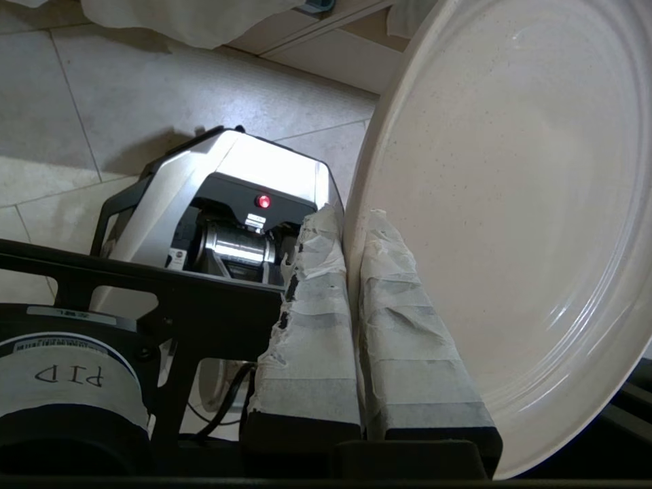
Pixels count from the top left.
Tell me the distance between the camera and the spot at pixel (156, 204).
83.3 centimetres
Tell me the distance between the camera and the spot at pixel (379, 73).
96.6 centimetres
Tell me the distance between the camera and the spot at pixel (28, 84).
88.9 centimetres
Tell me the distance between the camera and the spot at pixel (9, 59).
86.5 centimetres
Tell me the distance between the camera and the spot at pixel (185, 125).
104.0 centimetres
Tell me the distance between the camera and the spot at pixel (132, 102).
98.2 centimetres
